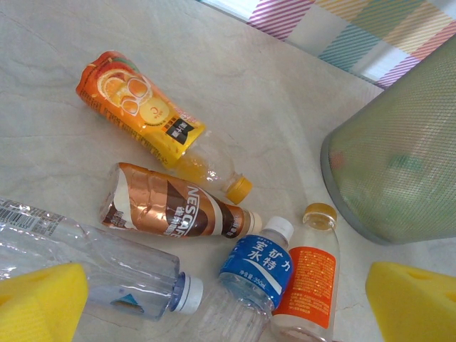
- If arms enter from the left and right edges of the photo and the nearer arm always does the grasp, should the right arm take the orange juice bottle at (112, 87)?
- no
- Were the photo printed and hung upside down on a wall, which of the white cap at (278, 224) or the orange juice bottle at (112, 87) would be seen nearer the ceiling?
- the white cap
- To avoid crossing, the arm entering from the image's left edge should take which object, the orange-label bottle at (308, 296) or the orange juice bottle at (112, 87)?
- the orange juice bottle
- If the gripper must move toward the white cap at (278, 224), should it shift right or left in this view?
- right
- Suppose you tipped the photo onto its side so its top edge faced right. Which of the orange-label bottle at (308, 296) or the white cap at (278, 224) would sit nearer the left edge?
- the orange-label bottle
